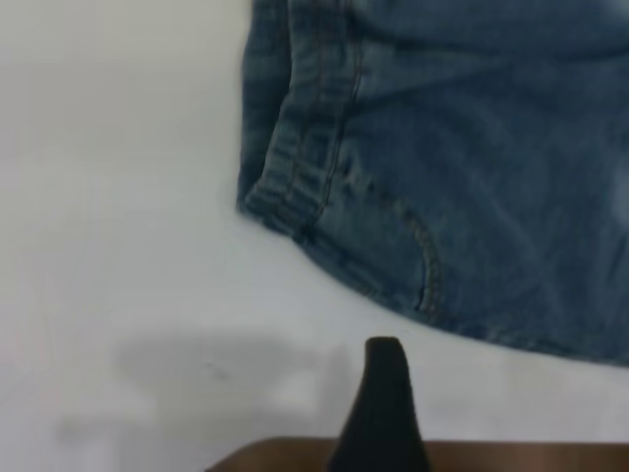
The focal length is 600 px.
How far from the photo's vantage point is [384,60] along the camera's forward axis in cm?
38.1

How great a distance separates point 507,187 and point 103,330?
26.5 cm

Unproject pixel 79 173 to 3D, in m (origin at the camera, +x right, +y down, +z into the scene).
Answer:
(-0.147, -0.042, 0.368)

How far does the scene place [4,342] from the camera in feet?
1.101

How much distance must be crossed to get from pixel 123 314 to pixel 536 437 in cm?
26.2

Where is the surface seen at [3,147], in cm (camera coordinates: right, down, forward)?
(-19.0, -5.7, 36.3)

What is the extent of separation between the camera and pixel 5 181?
35.9cm

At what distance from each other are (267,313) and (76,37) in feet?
0.700

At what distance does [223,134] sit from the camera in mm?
391

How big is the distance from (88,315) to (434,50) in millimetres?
268

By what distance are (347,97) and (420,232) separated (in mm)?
95

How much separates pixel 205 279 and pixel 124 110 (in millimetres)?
120

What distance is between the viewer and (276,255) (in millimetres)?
379

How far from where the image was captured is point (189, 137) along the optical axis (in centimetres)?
38.6

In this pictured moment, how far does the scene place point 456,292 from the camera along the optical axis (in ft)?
1.244

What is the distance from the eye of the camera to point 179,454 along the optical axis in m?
0.336

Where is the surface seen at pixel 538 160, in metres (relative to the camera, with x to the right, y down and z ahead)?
(0.143, -0.054, 0.400)

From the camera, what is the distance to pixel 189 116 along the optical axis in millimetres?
388
